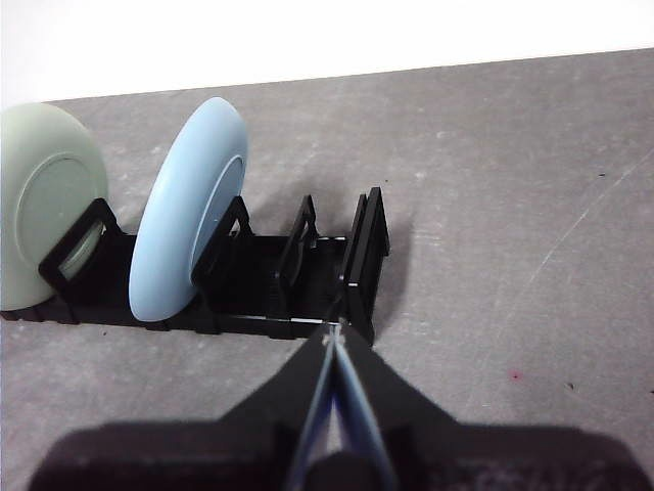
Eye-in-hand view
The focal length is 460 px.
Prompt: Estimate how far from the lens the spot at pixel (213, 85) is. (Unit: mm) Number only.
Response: 837

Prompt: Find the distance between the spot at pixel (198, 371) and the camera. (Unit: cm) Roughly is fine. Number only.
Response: 40

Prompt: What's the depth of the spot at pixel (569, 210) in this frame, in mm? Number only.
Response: 454

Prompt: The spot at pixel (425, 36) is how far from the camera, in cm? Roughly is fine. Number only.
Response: 70

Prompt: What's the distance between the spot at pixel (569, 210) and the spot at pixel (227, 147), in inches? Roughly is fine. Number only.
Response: 13

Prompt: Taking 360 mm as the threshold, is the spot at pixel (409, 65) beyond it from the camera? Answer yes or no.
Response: yes

